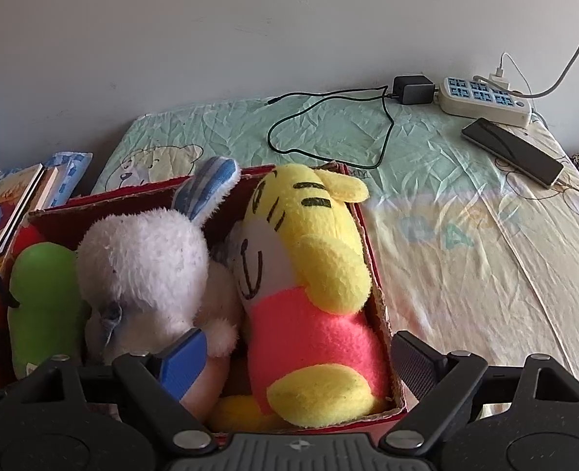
Tell me how far into the scene the bed seen at (x=518, y=270) sits, measured from the camera.
A) 33.6 centimetres
B) 17.4 centimetres

A) 33.6 centimetres

What's the camera depth reading for the spot at (x=395, y=19)?
A) 27.4 centimetres
B) 52.2 centimetres

B) 52.2 centimetres

I want to know how far the spot at (x=48, y=201) is from the camera.
A) 71.4 centimetres
B) 50.9 centimetres
C) 36.3 centimetres
D) 100.2 centimetres

B) 50.9 centimetres

Distance of the spot at (x=339, y=429) relative to the black charger seen at (x=412, y=89)?
A) 55.7 centimetres
B) 108.4 centimetres

A) 55.7 centimetres

Would you say the spot at (x=467, y=316) is behind the black charger seen at (x=412, y=89), depth-wise, from the camera's view?
A) Yes
B) No

B) No

Which sits closer to the camera, the spot at (x=208, y=26) or the spot at (x=404, y=304), in this frame?
A) the spot at (x=404, y=304)
B) the spot at (x=208, y=26)

A) the spot at (x=404, y=304)

What's the distance between the spot at (x=467, y=316) and the bed seen at (x=518, y=270)?
A) 15.8 centimetres
B) 5.5 centimetres
C) 3.3 centimetres
D) 9.3 centimetres

D) 9.3 centimetres

The spot at (x=469, y=376) — depth?
A) 7.6 centimetres
B) 1.7 centimetres
C) 3.6 centimetres
D) 0.8 centimetres

A) 7.6 centimetres

